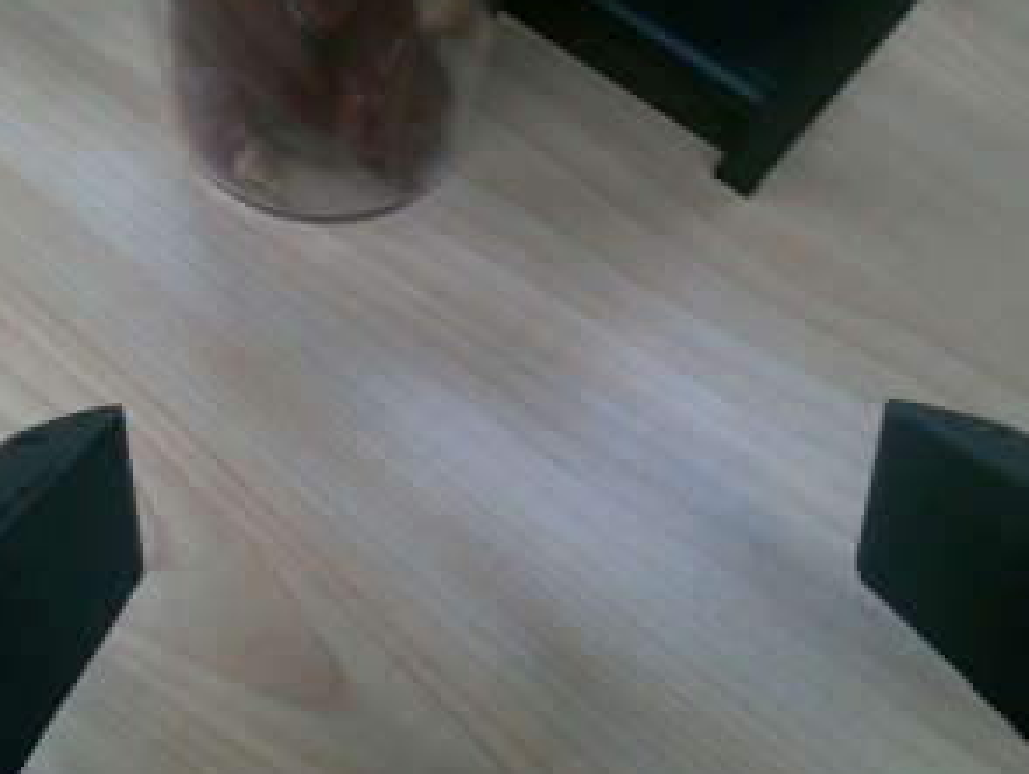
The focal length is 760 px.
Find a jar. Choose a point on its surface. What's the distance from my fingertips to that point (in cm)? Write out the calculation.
Where the fingertips would meet: pixel (486, 419), depth ≈ 11.2 cm
Jar: pixel (327, 43), depth ≈ 11.7 cm
Forward = object depth - fingertip depth = 11.7 - 11.2 = 0.5 cm
Right of the fingertips ≈ -2.4 cm
Down from the fingertips ≈ -5.8 cm
Total distance = √(forward² + right² + down²) = √(0.5² + (-2.4)² + (-5.8)²) = 6.3 cm
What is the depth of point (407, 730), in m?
0.121
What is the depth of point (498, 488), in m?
0.139
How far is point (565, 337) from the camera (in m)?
0.153
